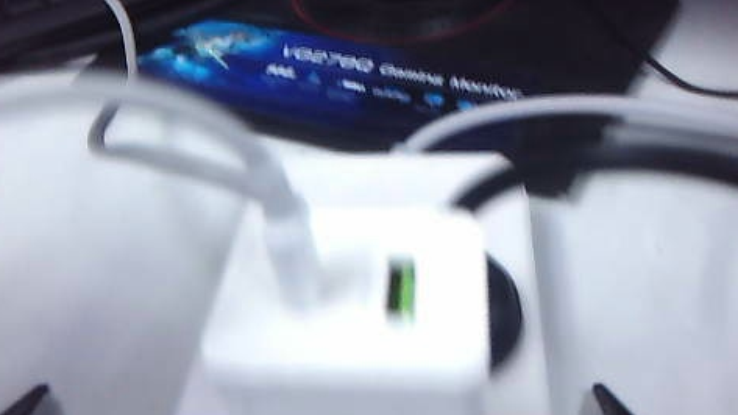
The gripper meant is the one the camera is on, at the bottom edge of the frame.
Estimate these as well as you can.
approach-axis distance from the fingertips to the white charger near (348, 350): 0.010 metres
